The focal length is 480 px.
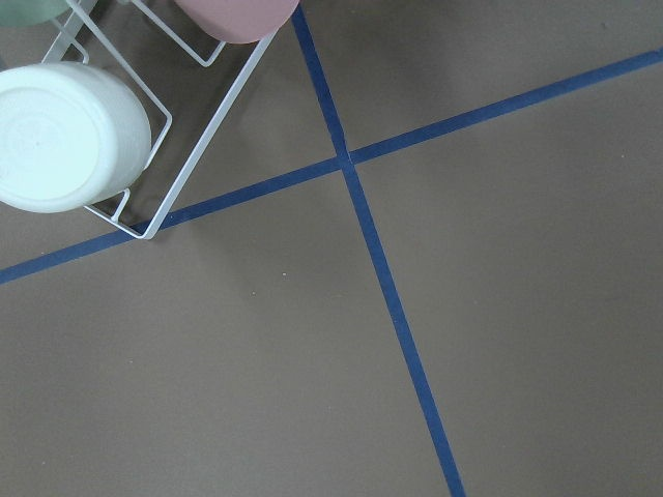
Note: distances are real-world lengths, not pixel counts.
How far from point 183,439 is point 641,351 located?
329mm

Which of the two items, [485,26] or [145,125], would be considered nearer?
[145,125]

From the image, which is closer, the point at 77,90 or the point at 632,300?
the point at 77,90

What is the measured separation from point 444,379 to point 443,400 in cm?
1.5

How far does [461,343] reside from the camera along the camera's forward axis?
339 millimetres

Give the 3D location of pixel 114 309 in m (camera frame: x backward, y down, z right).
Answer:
(-0.347, 0.042, -0.157)

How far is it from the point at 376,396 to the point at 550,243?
16.3cm

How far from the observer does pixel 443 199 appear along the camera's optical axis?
341 millimetres

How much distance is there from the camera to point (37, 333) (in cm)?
34.8

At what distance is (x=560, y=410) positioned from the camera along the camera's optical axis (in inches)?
13.24

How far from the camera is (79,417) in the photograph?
1.138 feet

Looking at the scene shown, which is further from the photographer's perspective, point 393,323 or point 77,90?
point 393,323

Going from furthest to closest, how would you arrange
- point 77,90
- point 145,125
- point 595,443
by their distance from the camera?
point 595,443, point 145,125, point 77,90

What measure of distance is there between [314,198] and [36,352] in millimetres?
230

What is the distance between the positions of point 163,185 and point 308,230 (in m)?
0.109

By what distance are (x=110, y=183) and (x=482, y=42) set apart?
26.9 cm

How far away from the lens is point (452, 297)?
340mm

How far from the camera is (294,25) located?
0.346 m

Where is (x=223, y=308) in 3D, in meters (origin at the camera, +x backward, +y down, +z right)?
(-0.345, 0.041, -0.078)

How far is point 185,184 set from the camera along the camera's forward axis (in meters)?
0.347

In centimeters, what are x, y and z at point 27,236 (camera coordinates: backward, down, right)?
(-35.0, -1.1, -22.2)

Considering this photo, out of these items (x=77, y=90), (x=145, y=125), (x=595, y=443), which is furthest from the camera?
(x=595, y=443)

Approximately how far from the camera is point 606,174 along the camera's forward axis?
33.8 centimetres
